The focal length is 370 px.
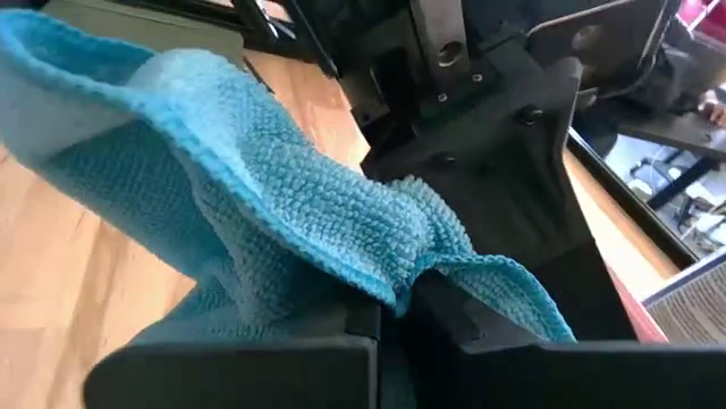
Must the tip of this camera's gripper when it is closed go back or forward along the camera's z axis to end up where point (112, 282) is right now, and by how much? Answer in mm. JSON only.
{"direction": "forward", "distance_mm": 104}

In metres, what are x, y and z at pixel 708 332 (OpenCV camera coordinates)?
(0.181, 0.066, 0.192)

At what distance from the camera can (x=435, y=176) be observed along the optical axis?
0.10m

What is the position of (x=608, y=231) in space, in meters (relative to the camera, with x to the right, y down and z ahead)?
(0.313, 0.031, 0.467)

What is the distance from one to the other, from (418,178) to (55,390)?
19.9 cm

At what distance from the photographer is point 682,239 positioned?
0.48m

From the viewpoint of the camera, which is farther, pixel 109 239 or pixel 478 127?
pixel 109 239

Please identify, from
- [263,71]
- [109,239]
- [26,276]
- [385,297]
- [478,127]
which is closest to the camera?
[385,297]

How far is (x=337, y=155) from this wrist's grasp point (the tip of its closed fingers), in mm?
274

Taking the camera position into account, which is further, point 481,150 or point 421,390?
point 481,150

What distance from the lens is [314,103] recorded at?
421 mm

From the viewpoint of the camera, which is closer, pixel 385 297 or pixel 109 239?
pixel 385 297

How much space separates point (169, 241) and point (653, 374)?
92 mm

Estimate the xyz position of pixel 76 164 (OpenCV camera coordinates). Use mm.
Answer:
(-62, -9, 79)

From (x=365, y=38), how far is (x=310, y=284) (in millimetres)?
60

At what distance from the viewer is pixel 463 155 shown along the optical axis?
0.10 meters

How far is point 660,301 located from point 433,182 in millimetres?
200

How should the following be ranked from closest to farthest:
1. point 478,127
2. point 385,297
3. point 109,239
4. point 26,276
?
1. point 385,297
2. point 478,127
3. point 26,276
4. point 109,239

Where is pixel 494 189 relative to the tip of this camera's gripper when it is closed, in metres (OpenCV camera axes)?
(0.023, -0.023, -0.015)

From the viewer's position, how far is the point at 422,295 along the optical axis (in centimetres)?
7.6

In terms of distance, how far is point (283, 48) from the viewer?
0.46m

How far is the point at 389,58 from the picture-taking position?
0.305 ft

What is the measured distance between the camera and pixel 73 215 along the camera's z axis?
9.12 inches

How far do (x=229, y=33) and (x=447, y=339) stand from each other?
0.44 metres

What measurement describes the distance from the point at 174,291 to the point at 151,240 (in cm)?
15.4

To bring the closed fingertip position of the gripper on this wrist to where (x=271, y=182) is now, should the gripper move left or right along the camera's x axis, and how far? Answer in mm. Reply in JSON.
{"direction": "left", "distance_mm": 30}

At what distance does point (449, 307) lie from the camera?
0.07 meters
